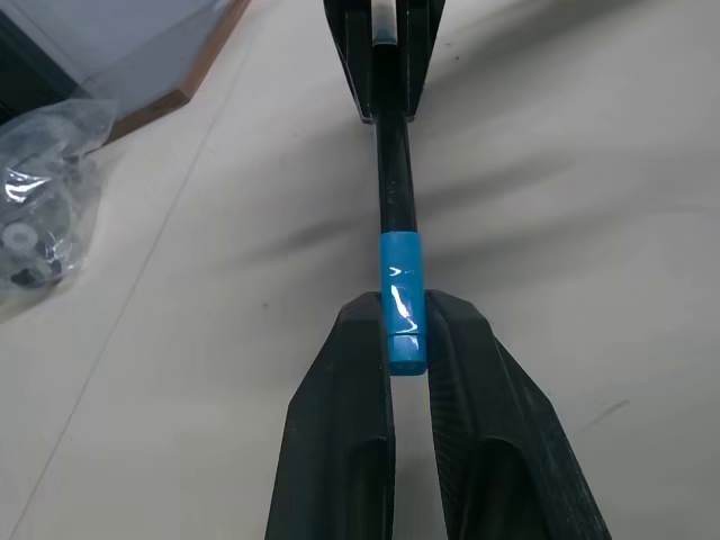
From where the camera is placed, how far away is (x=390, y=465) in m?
0.061

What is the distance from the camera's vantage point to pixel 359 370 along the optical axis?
2.76 inches

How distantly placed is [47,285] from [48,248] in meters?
0.030

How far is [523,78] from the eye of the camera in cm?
21.9

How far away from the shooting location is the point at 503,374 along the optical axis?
0.068m

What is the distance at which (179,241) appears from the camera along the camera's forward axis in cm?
29.6

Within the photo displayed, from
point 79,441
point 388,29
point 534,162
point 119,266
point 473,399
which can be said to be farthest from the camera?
point 119,266

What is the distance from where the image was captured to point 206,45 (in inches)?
21.14

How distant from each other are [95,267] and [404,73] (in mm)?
302

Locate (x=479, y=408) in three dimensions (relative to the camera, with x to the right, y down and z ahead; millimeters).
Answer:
(17, 20, 62)

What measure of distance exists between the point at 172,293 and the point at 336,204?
0.113 meters

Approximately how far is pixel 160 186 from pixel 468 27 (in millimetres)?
267

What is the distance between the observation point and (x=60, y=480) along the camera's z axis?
0.208 meters

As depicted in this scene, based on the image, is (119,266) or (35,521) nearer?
(35,521)

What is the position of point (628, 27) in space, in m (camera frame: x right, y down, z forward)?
(0.124, -0.113, 0.205)

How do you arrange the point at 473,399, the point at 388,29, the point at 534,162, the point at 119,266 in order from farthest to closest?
the point at 119,266 > the point at 534,162 > the point at 388,29 > the point at 473,399

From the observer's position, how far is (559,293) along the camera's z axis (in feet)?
0.470

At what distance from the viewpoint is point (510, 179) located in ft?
0.600

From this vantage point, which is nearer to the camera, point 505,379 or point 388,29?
point 505,379

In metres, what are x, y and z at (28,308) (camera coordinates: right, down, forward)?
(-0.263, 0.031, 0.347)

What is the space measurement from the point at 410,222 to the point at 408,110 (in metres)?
0.046

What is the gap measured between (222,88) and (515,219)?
38.7cm
